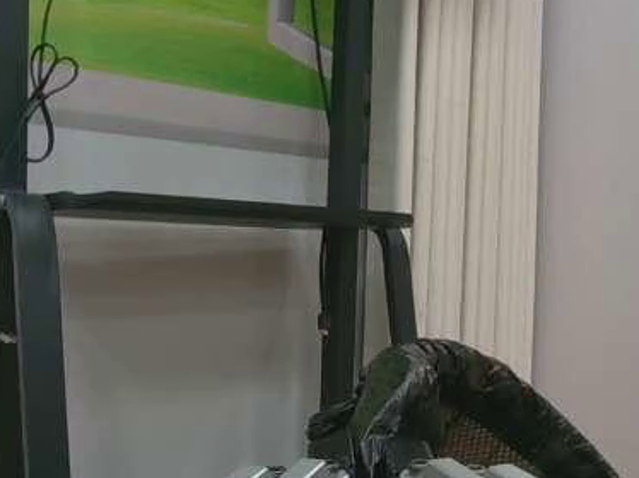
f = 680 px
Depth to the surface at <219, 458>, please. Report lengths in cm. 111.0 centimetres
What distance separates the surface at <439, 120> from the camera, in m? 1.189 metres
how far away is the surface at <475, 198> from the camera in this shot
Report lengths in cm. 125.0 centimetres
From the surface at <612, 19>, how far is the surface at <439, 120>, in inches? 15.6 inches
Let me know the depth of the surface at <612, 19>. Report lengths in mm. 1269 millimetres
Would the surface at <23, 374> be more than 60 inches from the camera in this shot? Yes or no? no
